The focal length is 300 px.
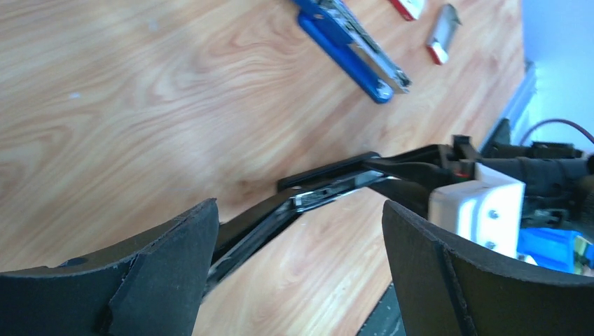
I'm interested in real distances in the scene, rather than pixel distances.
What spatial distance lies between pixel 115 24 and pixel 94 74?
33 millimetres

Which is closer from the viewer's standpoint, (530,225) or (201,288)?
(201,288)

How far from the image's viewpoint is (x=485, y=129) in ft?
1.903

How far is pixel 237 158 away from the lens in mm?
247

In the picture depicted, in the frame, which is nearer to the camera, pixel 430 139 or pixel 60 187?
pixel 60 187

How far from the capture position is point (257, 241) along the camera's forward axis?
208 mm

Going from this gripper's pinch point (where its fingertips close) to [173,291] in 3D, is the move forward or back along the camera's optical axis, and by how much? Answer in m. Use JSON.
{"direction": "back", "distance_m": 0.054}

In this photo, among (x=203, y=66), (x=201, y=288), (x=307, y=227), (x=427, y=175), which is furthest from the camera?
(x=307, y=227)

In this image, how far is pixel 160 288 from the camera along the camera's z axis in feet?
0.285

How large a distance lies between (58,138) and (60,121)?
10 millimetres

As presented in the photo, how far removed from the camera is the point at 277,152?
27.2 centimetres

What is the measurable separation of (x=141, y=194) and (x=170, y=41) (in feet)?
0.345

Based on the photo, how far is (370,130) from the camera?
0.352m

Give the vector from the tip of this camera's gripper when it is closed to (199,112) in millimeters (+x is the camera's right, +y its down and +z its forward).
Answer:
(-74, -60, 72)

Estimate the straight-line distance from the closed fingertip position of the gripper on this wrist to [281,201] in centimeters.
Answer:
8.7

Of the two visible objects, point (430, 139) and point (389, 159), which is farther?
point (430, 139)

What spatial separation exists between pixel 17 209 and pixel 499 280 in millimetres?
223

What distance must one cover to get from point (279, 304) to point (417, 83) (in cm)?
32.4

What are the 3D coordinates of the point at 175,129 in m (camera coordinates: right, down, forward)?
(-0.089, -0.029, 0.212)

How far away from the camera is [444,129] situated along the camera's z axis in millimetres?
472

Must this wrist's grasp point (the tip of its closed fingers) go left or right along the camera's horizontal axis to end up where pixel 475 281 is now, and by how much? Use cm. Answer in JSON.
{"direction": "right", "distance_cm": 4.2}

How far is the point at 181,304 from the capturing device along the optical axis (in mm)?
102

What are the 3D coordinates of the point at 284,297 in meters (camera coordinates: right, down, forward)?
(-0.019, 0.127, 0.304)

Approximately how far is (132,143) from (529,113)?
2.869ft

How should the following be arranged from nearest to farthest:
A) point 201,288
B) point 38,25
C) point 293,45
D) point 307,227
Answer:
point 201,288 < point 38,25 < point 293,45 < point 307,227

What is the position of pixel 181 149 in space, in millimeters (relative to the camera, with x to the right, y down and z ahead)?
(-87, -16, 217)

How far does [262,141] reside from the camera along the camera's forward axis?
0.854 ft
